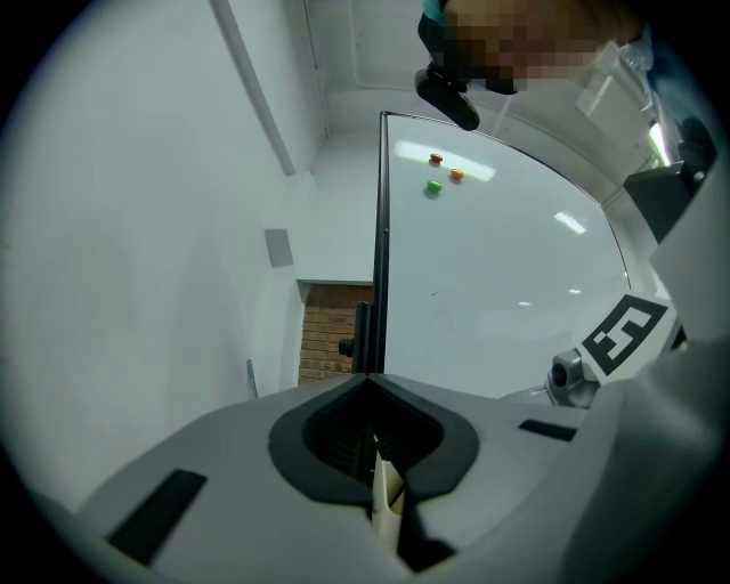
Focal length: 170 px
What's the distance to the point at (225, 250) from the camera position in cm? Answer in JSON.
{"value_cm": 58.1}

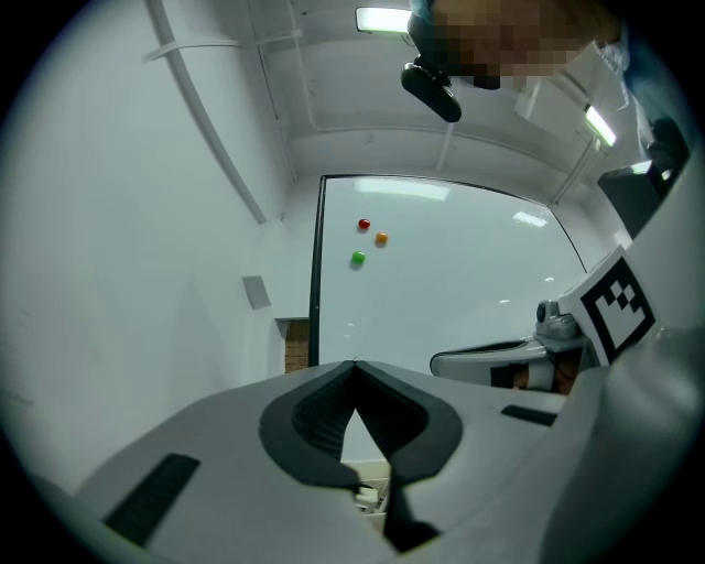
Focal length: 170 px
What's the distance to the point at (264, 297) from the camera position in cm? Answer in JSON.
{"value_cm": 96.4}

